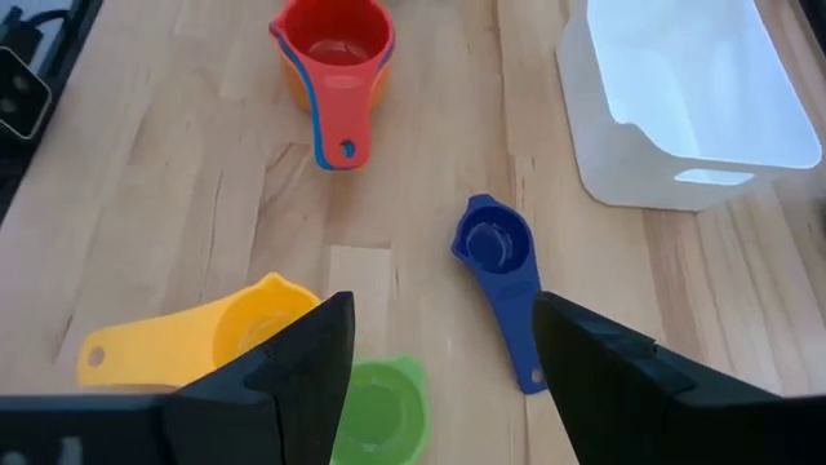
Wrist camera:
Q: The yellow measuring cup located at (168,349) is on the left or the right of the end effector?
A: Left
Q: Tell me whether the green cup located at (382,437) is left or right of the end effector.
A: Left
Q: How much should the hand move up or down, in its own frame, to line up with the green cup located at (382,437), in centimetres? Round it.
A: 13 centimetres down
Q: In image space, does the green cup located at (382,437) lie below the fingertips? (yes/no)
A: Yes
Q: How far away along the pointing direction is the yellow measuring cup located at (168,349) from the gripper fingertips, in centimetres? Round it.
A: 9 centimetres
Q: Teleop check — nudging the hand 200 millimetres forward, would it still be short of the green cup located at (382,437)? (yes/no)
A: No
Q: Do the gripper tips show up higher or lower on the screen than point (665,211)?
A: Lower
